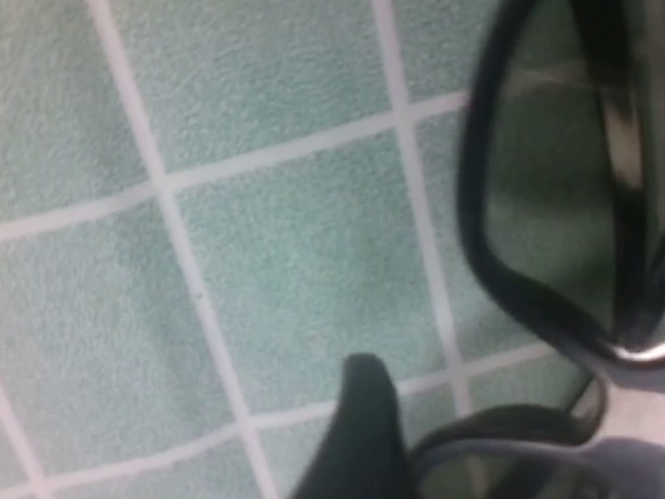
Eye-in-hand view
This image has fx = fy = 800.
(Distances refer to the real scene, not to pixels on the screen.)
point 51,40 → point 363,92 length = 46 mm.
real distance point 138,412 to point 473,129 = 75 mm.
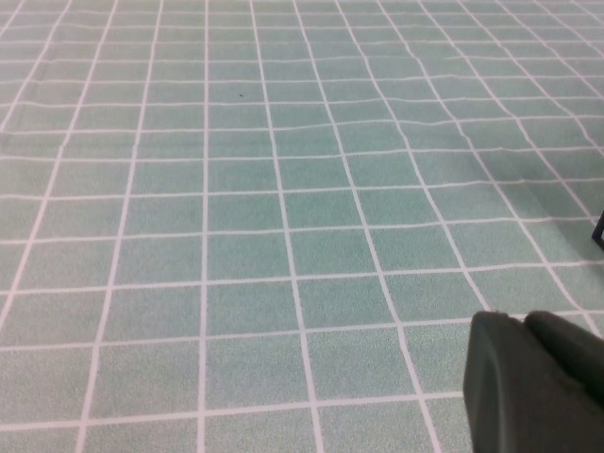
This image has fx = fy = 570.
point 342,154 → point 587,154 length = 177 mm.
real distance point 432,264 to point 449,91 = 219 mm.
